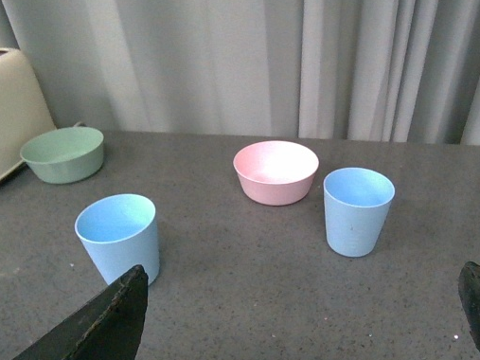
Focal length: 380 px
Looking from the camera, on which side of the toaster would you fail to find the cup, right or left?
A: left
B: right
A
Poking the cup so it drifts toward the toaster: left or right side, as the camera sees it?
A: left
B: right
B
